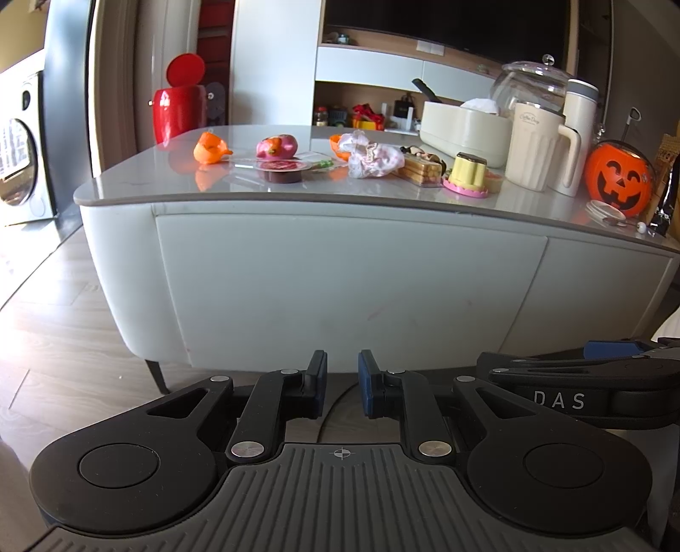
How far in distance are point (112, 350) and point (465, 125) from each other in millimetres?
844

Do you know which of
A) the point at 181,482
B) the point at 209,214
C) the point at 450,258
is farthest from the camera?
the point at 450,258

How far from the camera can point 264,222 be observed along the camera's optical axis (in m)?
0.29

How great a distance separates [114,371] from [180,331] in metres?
0.34

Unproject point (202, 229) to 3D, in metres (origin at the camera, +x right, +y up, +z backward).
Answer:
(-0.134, 0.050, -0.285)

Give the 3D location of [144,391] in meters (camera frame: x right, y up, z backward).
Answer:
(-0.376, -0.212, -0.498)

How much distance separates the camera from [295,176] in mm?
301

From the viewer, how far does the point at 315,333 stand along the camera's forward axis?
37.2 centimetres

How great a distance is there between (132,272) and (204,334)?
0.12m

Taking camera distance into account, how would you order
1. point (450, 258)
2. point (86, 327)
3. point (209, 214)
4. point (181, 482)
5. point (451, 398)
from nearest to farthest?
point (181, 482)
point (451, 398)
point (209, 214)
point (450, 258)
point (86, 327)

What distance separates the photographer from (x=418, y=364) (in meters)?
0.42

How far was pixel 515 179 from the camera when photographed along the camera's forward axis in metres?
0.43

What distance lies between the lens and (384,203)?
29.0 centimetres

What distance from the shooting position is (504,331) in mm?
407

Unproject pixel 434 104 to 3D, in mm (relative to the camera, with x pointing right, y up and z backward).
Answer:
(195, 366, -567)

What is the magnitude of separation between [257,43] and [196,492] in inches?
69.28

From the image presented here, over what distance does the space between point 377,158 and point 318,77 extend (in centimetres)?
141.5

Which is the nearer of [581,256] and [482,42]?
[581,256]

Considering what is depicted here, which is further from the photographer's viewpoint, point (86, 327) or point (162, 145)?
point (86, 327)

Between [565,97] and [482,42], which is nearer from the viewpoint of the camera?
[565,97]

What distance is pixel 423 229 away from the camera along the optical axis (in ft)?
1.00

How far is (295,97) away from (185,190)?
4.739 feet

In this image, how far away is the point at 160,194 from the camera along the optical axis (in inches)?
10.37
